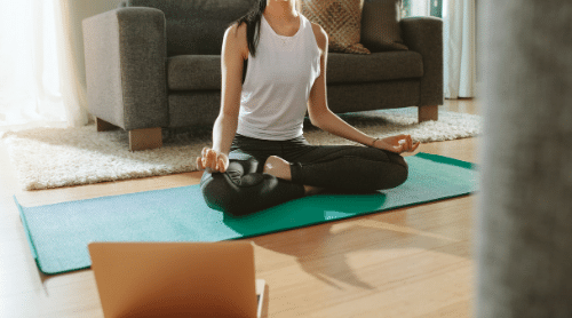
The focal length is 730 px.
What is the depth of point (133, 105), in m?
3.64
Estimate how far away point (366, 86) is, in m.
4.35
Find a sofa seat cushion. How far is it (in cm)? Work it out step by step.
Location: (336, 69)
Opposite edges: (167, 73), (421, 64)
Apparent size = √((421 − 167)² + (73 − 64)²) = 254 px
True size ≈ 145.8 cm
Depth = focal length × true size ÷ apparent size = 730 × 145.8 ÷ 254 = 419.0 cm
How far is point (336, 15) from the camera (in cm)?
445.1
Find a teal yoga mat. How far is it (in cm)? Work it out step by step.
Location: (214, 225)
Opposite edges: (29, 236), (475, 181)
Apparent size = √((475 − 29)² + (236 − 181)²) = 449 px
True size ≈ 156.8 cm
Depth = focal length × true size ÷ apparent size = 730 × 156.8 ÷ 449 = 254.9 cm
